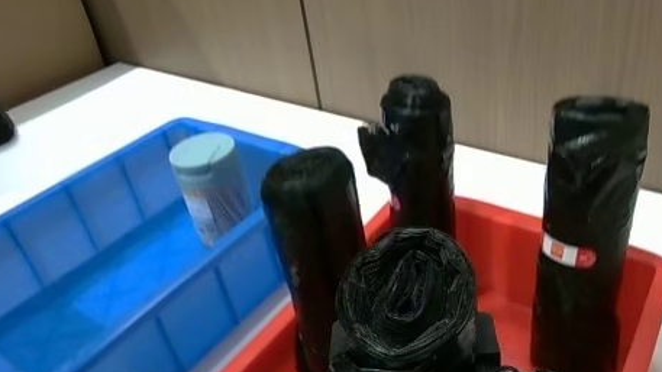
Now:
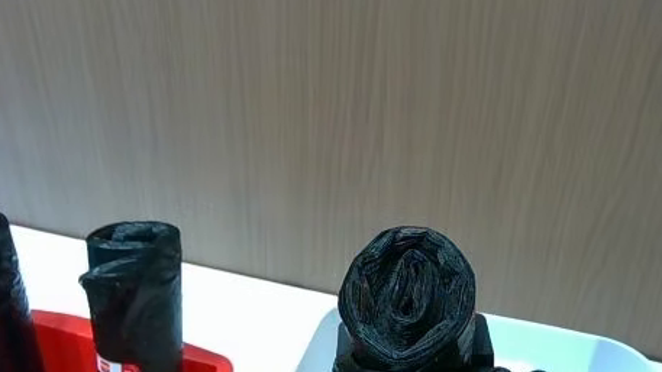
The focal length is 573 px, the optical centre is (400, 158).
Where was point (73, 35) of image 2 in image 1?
out of view
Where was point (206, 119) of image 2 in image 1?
[584, 3]
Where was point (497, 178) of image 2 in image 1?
out of view
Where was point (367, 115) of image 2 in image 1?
out of view
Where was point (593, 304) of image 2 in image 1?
out of view
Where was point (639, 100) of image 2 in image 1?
out of view
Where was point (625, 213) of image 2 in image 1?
out of view
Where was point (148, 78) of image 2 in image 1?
out of view
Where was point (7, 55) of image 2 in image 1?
out of view
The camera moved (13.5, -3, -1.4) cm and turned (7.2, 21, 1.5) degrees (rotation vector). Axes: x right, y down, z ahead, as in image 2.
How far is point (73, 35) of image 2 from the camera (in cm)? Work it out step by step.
In image 1: out of view, so can't triangulate
Depth ~ 47.8 cm
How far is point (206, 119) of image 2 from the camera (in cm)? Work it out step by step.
In image 1: (584, 3)
Lens distortion: small
Corrected for the turn = (584, 3) rotated by (-7.2, -21, -1.5) degrees = (363, 82)
Shift in x = 363 - 206 = 157 px
Pixels from centre = 363 - 400 = -37 px
Depth = (focal length * move right - pixels from centre * move ahead) / shift = (573 * 13.5 - (-37) * (-1.4)) / 157 = (7735.5 - 51.8) / 157 = 7683.7 / 157 = 48.9 cm
